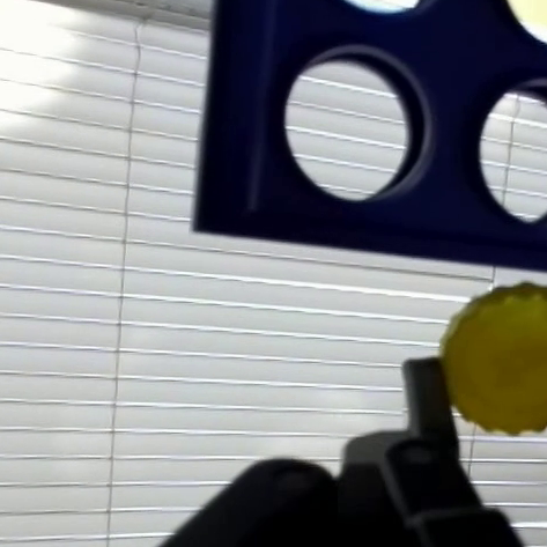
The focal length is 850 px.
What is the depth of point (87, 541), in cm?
66.7
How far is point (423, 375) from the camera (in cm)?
15.6
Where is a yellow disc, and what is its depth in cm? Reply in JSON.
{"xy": [522, 349], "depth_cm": 15.8}
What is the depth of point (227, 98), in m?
0.14
